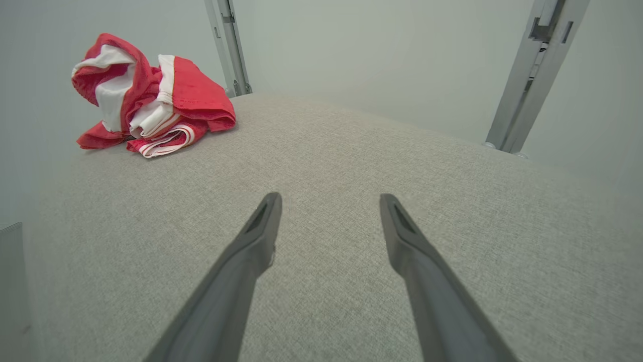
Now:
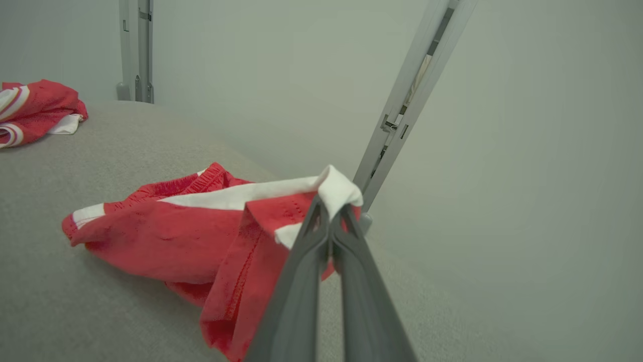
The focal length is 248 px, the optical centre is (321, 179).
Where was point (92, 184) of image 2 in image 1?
[269, 160]
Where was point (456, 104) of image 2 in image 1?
out of view
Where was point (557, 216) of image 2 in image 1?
out of view
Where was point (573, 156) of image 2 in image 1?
out of view
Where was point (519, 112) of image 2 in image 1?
out of view
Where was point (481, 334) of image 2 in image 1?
out of view
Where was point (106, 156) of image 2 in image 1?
[264, 136]
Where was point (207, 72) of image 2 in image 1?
[298, 52]
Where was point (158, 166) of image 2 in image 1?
[312, 135]
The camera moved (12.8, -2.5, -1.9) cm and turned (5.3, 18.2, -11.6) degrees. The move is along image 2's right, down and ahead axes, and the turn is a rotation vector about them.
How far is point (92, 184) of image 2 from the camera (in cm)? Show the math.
Same point in image 1: (269, 160)
Lens distortion: too large to triangulate
Depth by eye ≈ 29.8 cm
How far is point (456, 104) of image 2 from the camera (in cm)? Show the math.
Same point in image 1: out of view, so can't triangulate
Depth by eye ≈ 50.1 cm
